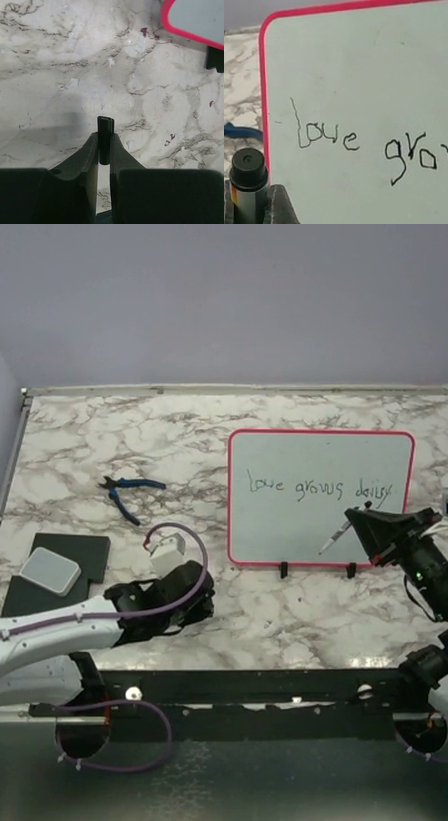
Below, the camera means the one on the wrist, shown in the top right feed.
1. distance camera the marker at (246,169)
11 cm or so.
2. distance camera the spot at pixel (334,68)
36 cm or so.
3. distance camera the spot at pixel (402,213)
34 cm or so.
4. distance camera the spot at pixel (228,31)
103 cm or so.
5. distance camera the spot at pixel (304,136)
39 cm or so.
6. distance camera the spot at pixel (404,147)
33 cm or so.
